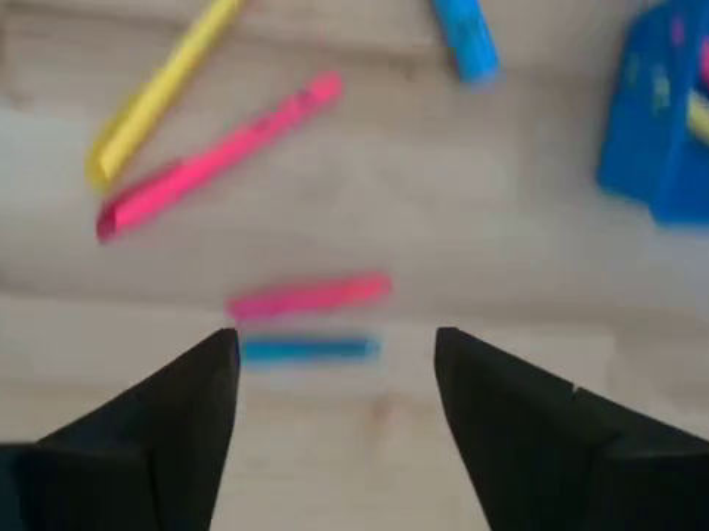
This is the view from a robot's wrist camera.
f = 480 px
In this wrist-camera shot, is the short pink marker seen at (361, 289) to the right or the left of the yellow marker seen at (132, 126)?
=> right
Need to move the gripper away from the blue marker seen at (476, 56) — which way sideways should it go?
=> left
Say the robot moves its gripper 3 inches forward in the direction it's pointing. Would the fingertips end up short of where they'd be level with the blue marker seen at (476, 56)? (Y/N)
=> Y
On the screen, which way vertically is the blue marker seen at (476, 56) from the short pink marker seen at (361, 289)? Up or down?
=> up
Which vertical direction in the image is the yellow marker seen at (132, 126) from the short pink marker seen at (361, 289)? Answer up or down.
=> up
